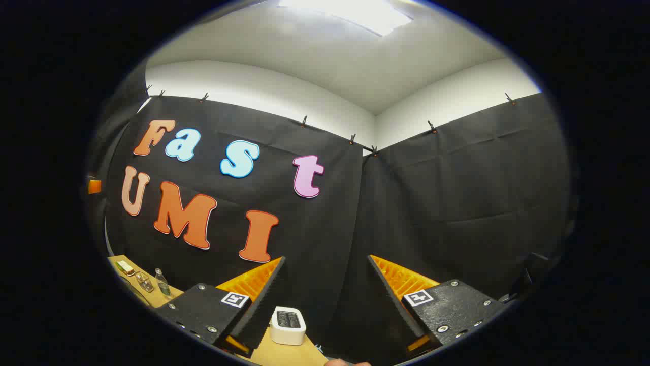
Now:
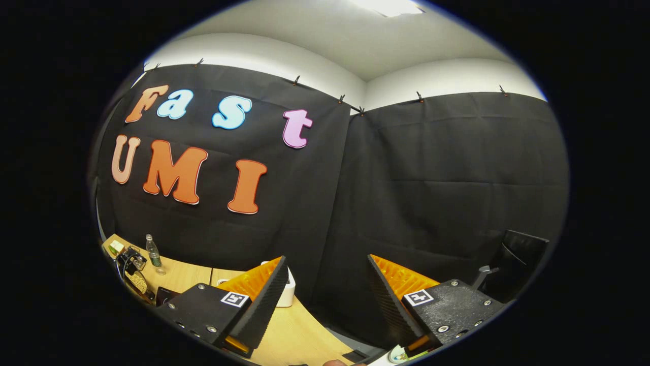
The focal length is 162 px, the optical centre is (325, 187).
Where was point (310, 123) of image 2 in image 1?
[321, 169]
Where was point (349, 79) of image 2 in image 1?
[357, 114]
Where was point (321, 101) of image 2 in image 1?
[331, 144]
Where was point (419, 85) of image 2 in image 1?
[428, 112]
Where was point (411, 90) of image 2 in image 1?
[421, 119]
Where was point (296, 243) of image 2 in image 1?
[312, 292]
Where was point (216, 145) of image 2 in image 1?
[225, 193]
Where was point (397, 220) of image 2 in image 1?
[419, 267]
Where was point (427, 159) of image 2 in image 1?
[448, 198]
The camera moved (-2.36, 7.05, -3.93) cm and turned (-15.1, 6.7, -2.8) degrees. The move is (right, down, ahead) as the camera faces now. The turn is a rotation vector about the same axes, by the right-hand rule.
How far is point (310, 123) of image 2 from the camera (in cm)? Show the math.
Match in image 1: (321, 169)
Lens distortion: too large to triangulate
Estimated depth ≈ 87.5 cm
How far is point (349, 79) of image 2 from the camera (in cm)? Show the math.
Match in image 1: (357, 114)
Lens distortion: too large to triangulate
Estimated depth ≈ 180.1 cm
